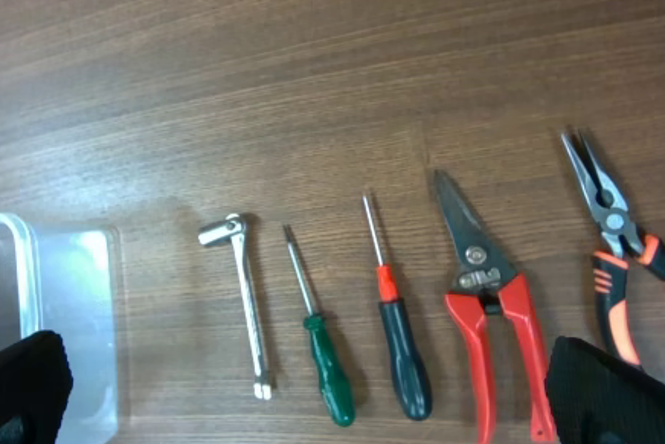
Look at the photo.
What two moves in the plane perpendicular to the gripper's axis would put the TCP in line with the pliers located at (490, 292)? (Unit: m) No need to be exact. right by 0.11, down by 0.12
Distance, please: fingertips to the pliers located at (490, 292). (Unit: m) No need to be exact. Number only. 0.24
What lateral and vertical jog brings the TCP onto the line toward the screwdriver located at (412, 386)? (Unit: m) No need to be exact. right by 0.06, down by 0.18
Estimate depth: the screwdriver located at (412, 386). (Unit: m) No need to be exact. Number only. 0.31
